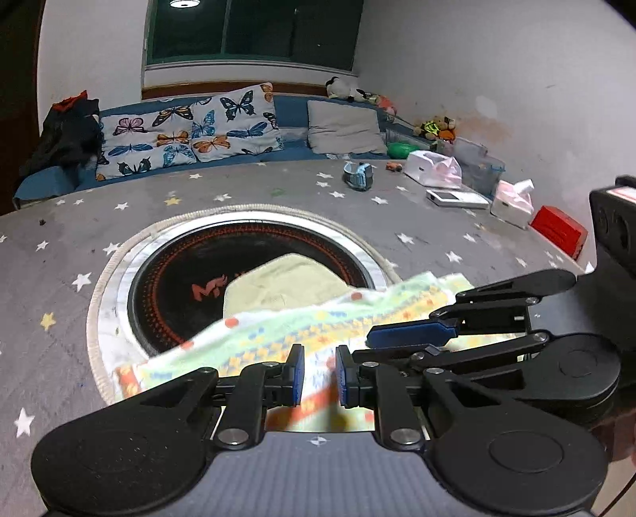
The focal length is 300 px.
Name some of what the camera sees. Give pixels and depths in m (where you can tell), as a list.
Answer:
- red box (557, 230): 1.117 m
- blue watch (359, 175): 0.479 m
- round black hotplate (179, 278): 0.269 m
- table (60, 246)
- pale yellow cloth (287, 281): 0.262 m

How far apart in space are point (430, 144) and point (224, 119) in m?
1.41

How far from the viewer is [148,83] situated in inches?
65.33

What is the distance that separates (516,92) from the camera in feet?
4.33

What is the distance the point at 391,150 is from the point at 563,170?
1.23 meters

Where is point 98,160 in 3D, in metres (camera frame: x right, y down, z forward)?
(-1.256, -0.680, 1.233)

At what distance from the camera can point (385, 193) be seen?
510mm

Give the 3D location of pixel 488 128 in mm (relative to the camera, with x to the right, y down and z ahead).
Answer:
(1177, -1053, 1616)

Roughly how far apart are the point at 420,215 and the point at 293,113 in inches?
70.95

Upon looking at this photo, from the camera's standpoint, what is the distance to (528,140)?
1384 mm

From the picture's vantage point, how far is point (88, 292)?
226mm

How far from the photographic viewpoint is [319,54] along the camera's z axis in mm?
2367

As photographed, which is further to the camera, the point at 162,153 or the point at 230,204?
the point at 162,153

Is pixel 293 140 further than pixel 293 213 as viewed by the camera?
Yes

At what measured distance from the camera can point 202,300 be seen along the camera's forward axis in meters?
0.25

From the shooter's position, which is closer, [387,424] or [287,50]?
[387,424]

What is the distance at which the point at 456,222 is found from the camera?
46.2cm

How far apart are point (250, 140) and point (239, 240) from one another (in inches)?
64.14
